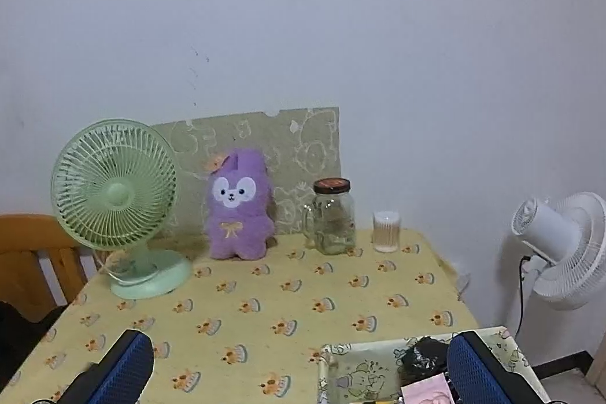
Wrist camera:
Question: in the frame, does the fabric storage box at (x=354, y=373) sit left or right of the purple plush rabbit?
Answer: right

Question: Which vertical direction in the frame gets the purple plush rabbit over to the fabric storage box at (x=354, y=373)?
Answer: down

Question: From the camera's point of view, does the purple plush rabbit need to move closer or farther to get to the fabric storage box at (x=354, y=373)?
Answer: closer

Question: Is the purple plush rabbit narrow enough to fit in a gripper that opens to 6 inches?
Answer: yes

